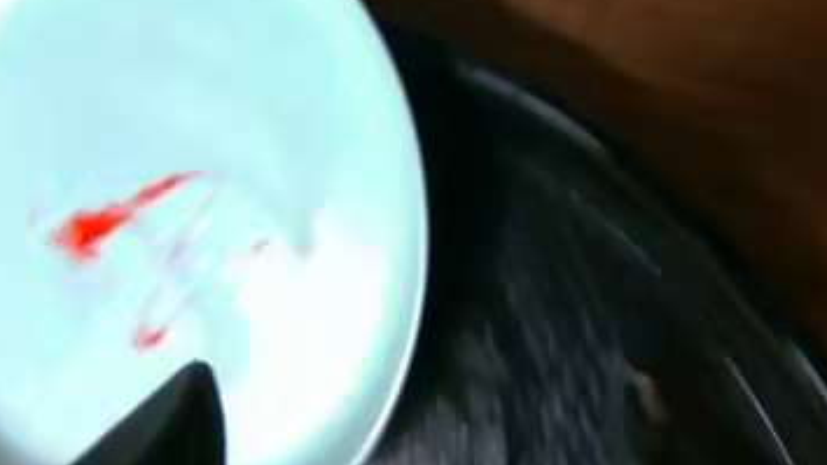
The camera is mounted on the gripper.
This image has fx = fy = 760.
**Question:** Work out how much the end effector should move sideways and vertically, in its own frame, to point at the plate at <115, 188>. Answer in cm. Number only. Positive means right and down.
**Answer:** [-8.0, 3.1]

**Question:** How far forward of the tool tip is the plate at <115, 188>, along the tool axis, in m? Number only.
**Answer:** 0.118

